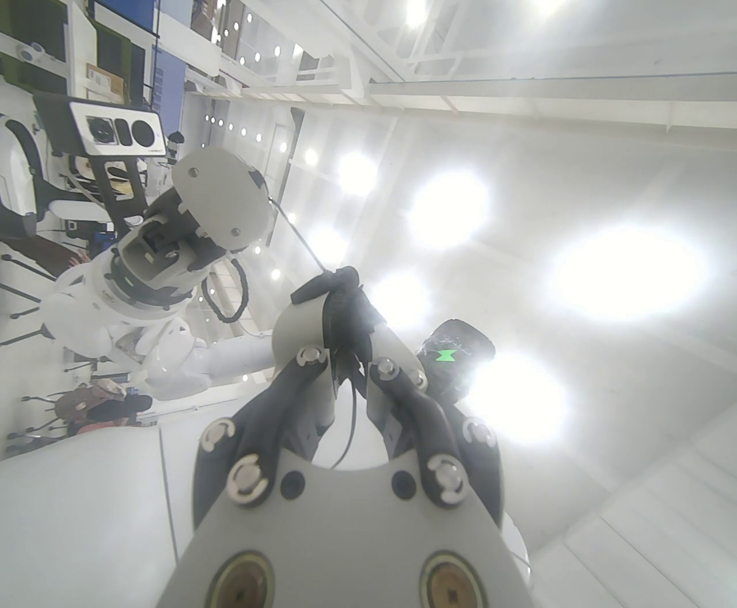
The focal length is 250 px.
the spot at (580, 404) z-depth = 117.8 in
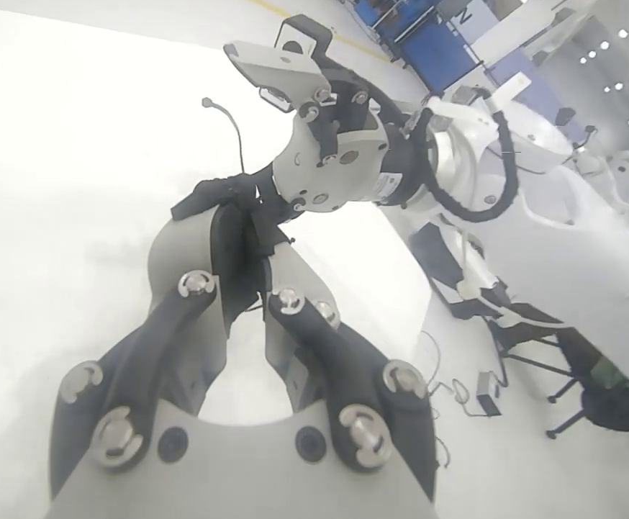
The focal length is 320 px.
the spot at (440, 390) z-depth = 77.8 in
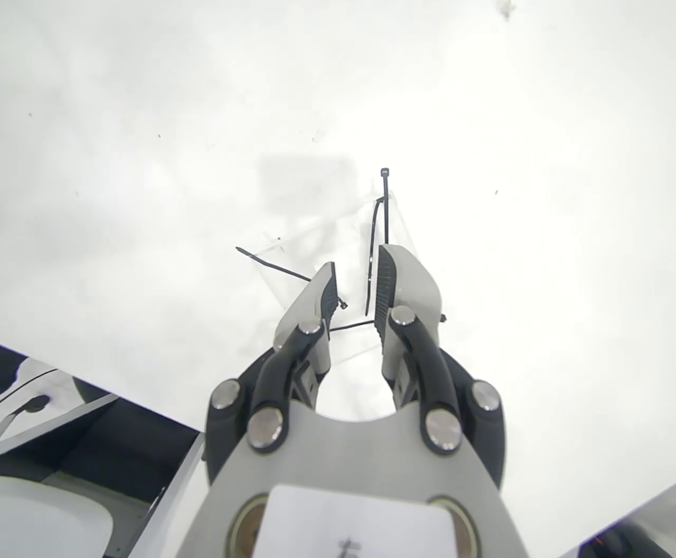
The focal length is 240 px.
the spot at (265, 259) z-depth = 7.3 in
